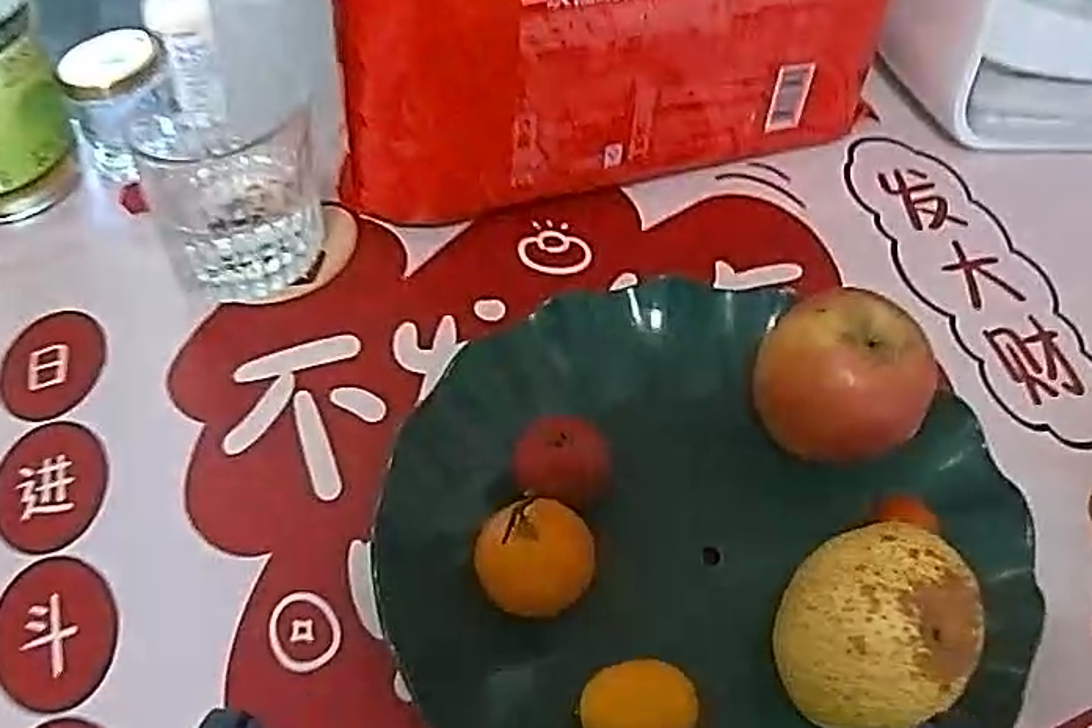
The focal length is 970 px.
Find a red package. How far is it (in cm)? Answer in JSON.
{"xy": [562, 58], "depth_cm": 38.3}
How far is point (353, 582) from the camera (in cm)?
34.2
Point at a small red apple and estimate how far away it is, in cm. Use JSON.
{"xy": [849, 377], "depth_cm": 33.5}
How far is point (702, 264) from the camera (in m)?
0.45
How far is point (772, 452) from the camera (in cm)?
37.6
